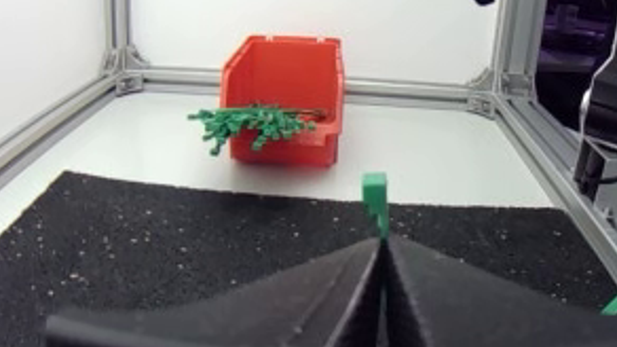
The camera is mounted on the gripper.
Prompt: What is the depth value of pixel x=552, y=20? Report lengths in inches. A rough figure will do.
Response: 65 in

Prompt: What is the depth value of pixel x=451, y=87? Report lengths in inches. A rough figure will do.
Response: 32 in

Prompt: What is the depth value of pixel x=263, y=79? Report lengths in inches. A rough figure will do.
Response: 29 in

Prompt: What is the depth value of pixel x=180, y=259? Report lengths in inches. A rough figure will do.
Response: 16 in

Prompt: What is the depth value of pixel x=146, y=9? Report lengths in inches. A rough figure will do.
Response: 32 in

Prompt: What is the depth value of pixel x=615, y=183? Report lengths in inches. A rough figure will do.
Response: 16 in

